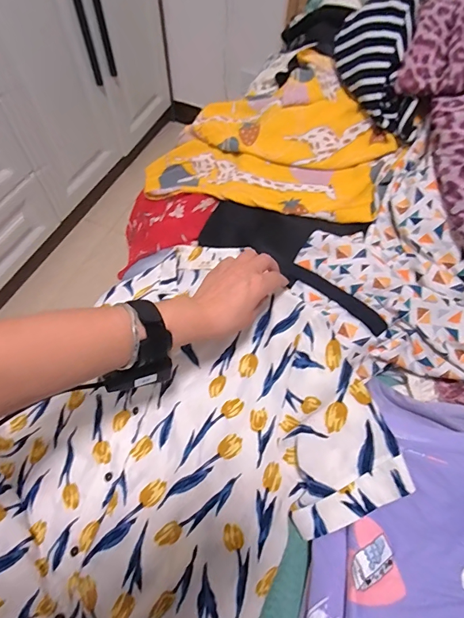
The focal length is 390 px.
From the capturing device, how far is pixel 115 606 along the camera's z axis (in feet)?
1.291

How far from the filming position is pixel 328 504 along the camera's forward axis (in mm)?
395

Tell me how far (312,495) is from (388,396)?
168 millimetres

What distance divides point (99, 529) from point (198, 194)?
0.509m

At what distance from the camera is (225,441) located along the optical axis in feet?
1.523

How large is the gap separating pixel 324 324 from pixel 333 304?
3.7 centimetres

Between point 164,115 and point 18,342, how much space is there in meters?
1.570

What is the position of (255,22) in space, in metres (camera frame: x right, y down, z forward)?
(0.083, -1.003, 1.346)

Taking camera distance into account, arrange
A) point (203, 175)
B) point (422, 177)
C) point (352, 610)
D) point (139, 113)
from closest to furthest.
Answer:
point (352, 610), point (422, 177), point (203, 175), point (139, 113)

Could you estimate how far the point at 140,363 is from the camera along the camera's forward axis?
0.356 m

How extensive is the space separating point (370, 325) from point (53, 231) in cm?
109.8

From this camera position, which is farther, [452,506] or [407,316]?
[407,316]

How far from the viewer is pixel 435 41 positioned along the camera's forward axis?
1.725ft

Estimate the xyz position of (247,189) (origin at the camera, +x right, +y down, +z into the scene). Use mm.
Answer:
(24, -191, 614)

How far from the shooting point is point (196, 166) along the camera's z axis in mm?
684

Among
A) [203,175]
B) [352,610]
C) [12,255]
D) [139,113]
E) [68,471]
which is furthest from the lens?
[139,113]

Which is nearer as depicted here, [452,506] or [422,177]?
[452,506]

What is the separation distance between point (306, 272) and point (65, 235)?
3.430ft

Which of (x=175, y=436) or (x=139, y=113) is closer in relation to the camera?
(x=175, y=436)

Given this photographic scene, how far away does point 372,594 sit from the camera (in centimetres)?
35.5

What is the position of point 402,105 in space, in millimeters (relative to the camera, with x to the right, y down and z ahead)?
(243, -291, 550)

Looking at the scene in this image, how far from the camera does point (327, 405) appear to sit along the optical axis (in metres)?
0.443

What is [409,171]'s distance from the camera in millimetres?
531
